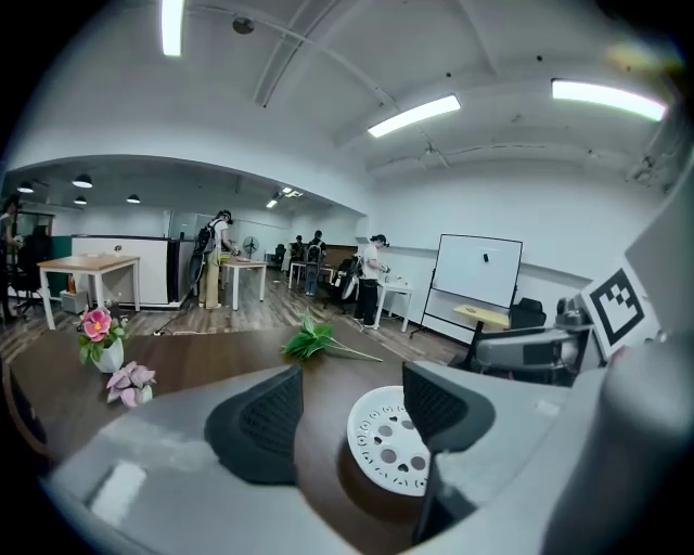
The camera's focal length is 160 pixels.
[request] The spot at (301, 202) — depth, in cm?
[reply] 540.2cm
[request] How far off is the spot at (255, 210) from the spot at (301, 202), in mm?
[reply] 1688mm
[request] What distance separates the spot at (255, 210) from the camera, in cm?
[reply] 498.6cm
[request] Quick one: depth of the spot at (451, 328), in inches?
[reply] 91.4in
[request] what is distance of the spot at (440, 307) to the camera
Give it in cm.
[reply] 246.5cm
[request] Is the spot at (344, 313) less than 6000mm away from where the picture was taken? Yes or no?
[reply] yes
